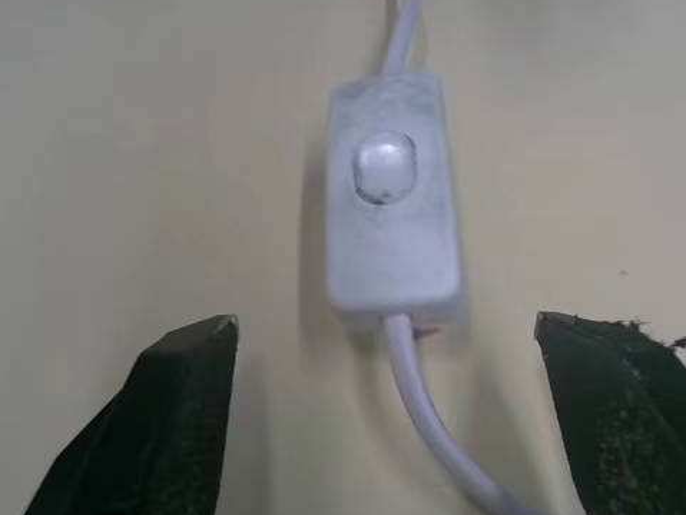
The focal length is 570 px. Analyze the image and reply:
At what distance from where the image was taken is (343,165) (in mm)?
124

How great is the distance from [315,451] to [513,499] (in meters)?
0.042

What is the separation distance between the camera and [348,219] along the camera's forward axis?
0.117 meters

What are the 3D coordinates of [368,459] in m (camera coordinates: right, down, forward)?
(0.006, 0.044, 0.121)

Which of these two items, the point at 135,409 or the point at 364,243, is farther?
the point at 364,243

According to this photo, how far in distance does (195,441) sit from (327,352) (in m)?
0.062

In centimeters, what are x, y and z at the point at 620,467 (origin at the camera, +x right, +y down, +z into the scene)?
(3.6, 2.7, 7.1)

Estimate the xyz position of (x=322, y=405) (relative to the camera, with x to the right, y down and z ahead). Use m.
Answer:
(-0.005, 0.034, 0.127)

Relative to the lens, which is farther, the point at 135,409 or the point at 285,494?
the point at 285,494

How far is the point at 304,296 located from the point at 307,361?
0.058ft

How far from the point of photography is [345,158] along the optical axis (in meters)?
0.124

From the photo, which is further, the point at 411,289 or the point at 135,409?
the point at 411,289

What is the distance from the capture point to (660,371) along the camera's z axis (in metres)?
0.071

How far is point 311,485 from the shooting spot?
0.118 meters

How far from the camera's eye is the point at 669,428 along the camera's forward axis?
63 millimetres

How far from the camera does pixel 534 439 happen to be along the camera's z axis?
0.122m

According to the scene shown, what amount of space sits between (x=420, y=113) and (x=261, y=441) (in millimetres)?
81

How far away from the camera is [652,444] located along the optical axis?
6.6 centimetres

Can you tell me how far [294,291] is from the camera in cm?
14.4
